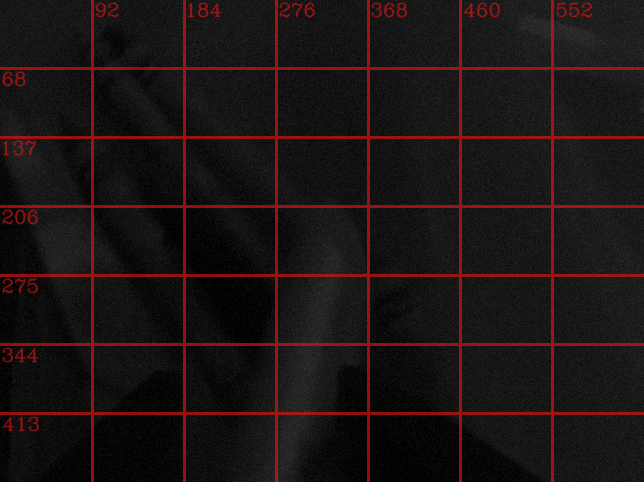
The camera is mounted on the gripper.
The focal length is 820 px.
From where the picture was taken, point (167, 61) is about 22.3 centimetres away.
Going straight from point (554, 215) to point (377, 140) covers 5.4 centimetres.
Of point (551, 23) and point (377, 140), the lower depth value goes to point (377, 140).
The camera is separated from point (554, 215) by 20.1 centimetres.
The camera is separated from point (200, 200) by 19.0 centimetres.
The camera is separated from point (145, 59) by 21.2 centimetres.
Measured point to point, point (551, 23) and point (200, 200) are 16.0 centimetres apart.
